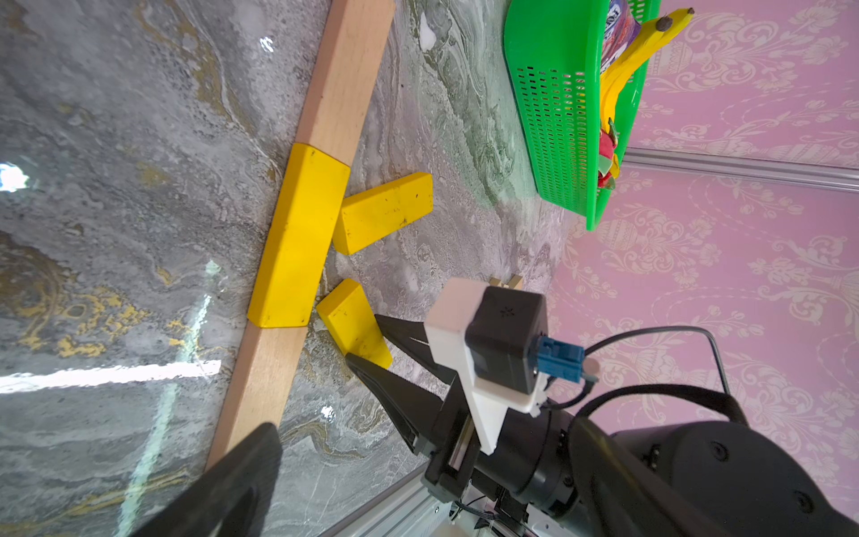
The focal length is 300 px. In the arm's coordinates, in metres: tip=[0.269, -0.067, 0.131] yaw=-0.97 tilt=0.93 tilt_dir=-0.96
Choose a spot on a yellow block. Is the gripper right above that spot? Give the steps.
Yellow block: pixel (383, 209)
Spot straight below the gripper: (257, 310)
Offset right in the image ~ 0.090 m
Offset up in the image ~ 0.027 m
Image right, in the arm's axes = (cos(yaw), sin(yaw)) = (cos(-0.97), sin(-0.97)) = (0.565, -0.825)
Image up, in the arm's axes = (-sin(yaw), cos(yaw)) = (0.825, 0.565)
Move = offset right * image right + offset up * image up = 0.090 * (0.565, -0.825) + 0.027 * (0.825, 0.565) = (0.073, -0.059) m
New position = tip + move = (0.269, -0.067) + (0.073, -0.059) = (0.342, -0.126) m
Length of the move = sqrt(0.073**2 + (-0.059)**2) = 0.094 m
Lined up (within 0.02 m)? 0.094 >= 0.02, so no
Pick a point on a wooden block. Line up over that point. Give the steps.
Wooden block: pixel (344, 310)
Spot straight below the gripper: (257, 310)
Offset right in the image ~ 0.050 m
Offset up in the image ~ -0.027 m
Image right, in the arm's axes = (cos(yaw), sin(yaw)) = (cos(-0.97), sin(-0.97)) = (0.565, -0.825)
Image up, in the arm's axes = (-sin(yaw), cos(yaw)) = (0.825, 0.565)
Move = offset right * image right + offset up * image up = 0.050 * (0.565, -0.825) + (-0.027) * (0.825, 0.565) = (0.006, -0.057) m
New position = tip + move = (0.269, -0.067) + (0.006, -0.057) = (0.275, -0.124) m
Length of the move = sqrt(0.006**2 + (-0.057)**2) = 0.057 m
Lined up before moving (within 0.02 m)? 0.057 >= 0.02, so no
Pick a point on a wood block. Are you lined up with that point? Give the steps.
Wood block: pixel (359, 19)
Spot straight below the gripper: (257, 310)
Offset right in the image ~ 0.082 m
Offset up in the image ~ 0.123 m
Image right, in the arm's axes = (cos(yaw), sin(yaw)) = (cos(-0.97), sin(-0.97)) = (0.565, -0.825)
Image up, in the arm's axes = (-sin(yaw), cos(yaw)) = (0.825, 0.565)
Move = offset right * image right + offset up * image up = 0.082 * (0.565, -0.825) + 0.123 * (0.825, 0.565) = (0.148, 0.002) m
New position = tip + move = (0.269, -0.067) + (0.148, 0.002) = (0.417, -0.065) m
Length of the move = sqrt(0.148**2 + 0.002**2) = 0.148 m
Lined up (within 0.02 m)? 0.148 >= 0.02, so no
